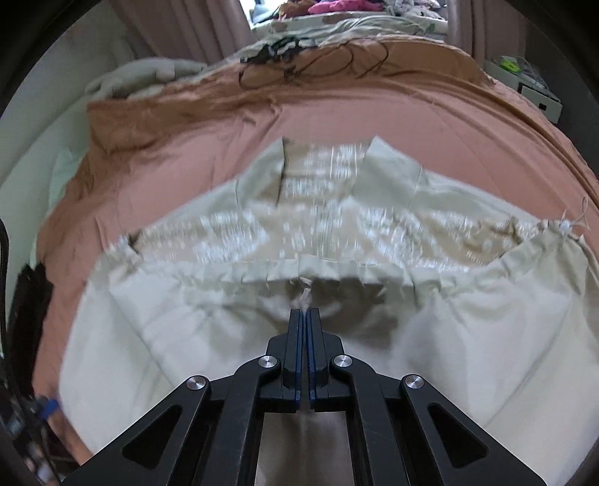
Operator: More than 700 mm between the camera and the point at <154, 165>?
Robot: no
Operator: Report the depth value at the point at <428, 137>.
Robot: 273 mm
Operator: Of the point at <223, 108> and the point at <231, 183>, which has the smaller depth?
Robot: the point at <231, 183>
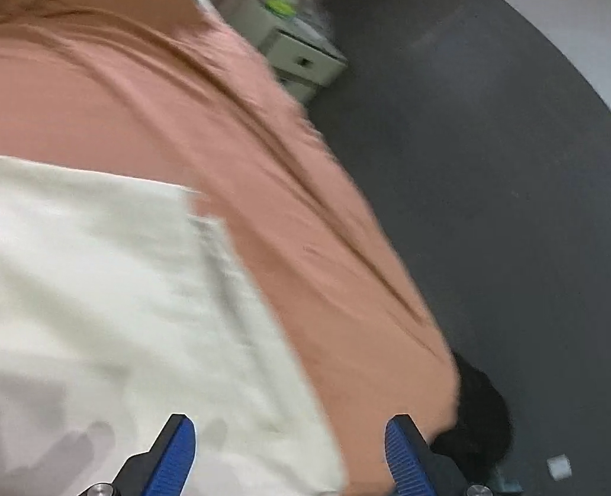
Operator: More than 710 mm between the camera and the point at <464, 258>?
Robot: yes
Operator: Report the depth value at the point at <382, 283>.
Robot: 539 mm
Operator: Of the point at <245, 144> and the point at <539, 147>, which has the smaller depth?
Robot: the point at <245, 144>
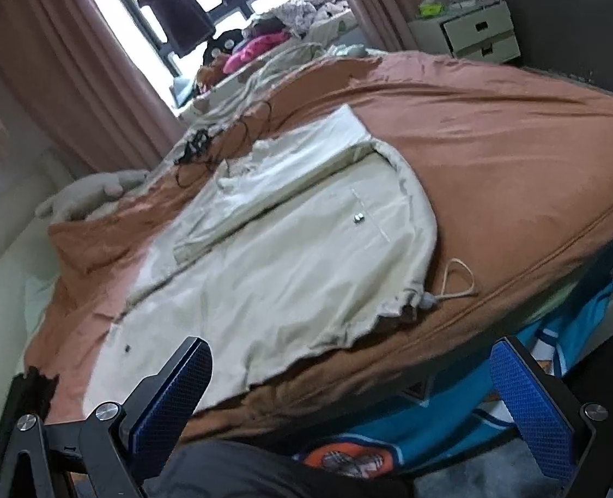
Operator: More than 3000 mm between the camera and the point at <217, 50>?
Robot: no
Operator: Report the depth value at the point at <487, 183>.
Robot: 345 mm
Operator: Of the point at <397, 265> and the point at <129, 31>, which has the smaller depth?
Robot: the point at <397, 265>
